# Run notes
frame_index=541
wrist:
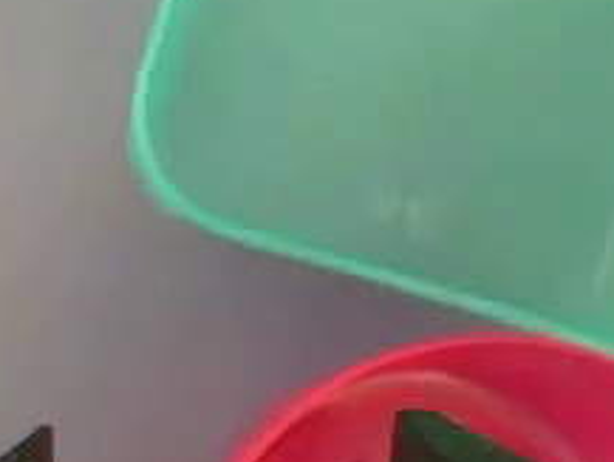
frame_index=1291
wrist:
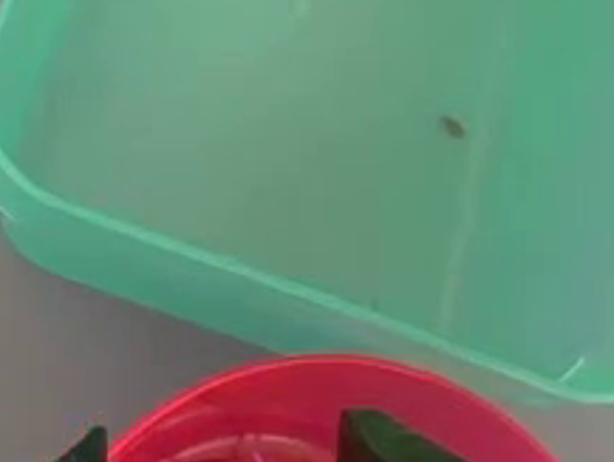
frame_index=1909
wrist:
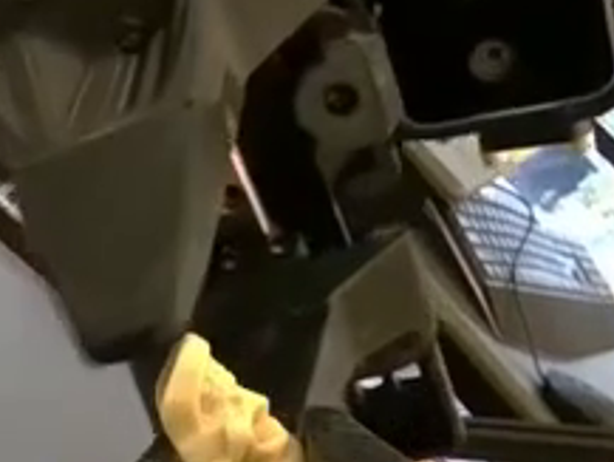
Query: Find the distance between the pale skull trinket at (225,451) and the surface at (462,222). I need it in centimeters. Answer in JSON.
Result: {"estimate_cm": 88.1}
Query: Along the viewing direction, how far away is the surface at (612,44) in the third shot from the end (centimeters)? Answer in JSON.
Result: {"estimate_cm": 23.3}
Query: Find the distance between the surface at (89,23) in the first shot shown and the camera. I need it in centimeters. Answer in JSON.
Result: {"estimate_cm": 19.9}
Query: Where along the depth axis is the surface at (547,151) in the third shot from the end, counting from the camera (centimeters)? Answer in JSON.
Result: {"estimate_cm": 22.8}
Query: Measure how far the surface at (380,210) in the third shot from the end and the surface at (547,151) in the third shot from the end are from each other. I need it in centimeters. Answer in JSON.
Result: {"estimate_cm": 4.2}
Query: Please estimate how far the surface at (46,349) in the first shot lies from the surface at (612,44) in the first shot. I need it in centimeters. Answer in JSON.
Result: {"estimate_cm": 14.8}
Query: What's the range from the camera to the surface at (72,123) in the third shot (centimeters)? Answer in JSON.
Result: {"estimate_cm": 13.1}
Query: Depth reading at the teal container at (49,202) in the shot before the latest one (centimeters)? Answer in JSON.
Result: {"estimate_cm": 13.2}
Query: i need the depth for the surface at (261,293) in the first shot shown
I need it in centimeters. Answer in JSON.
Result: {"estimate_cm": 21.0}
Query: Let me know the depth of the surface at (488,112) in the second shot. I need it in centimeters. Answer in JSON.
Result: {"estimate_cm": 25.4}
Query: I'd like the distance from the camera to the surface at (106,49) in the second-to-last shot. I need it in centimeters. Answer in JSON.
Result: {"estimate_cm": 21.5}
